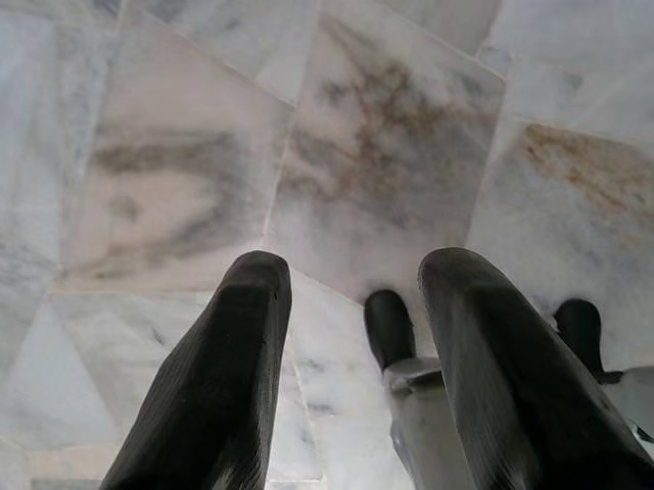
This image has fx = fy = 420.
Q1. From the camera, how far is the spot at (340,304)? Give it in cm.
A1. 65.9

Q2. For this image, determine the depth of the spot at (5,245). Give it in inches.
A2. 26.6

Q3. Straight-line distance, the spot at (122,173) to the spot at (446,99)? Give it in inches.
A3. 20.7

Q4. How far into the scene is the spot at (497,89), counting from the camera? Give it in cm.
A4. 64.5

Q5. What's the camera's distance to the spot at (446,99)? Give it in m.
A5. 0.647

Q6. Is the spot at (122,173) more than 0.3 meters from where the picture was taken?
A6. yep

